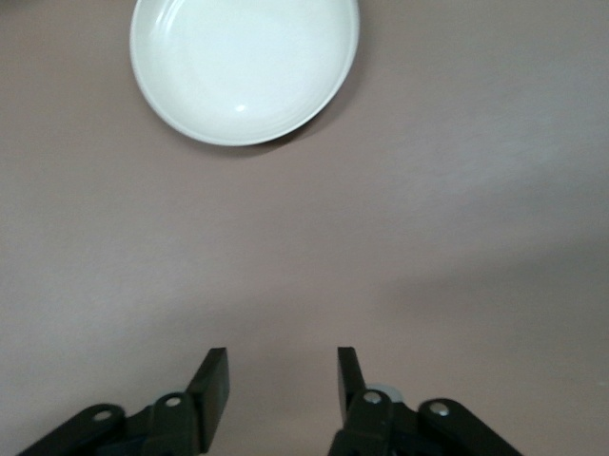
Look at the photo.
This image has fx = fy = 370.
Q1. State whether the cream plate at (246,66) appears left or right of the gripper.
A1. left

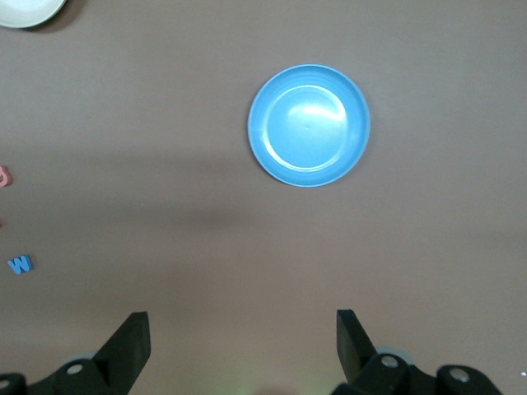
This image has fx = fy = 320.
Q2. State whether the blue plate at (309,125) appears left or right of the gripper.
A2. right

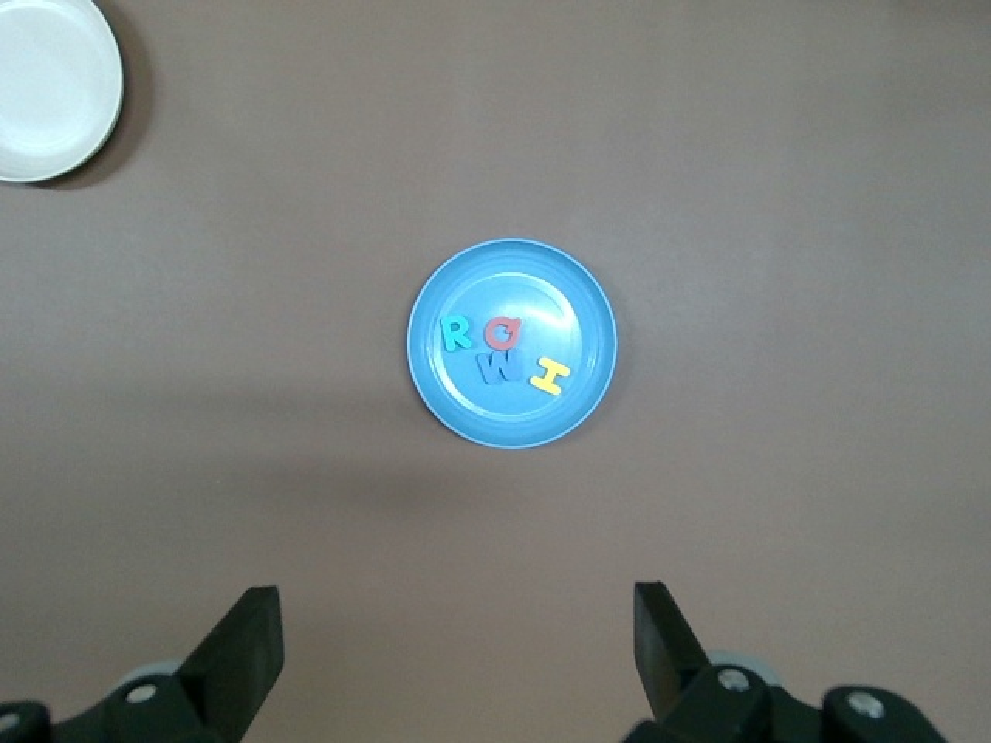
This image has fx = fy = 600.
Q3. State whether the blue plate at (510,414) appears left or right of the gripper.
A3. right

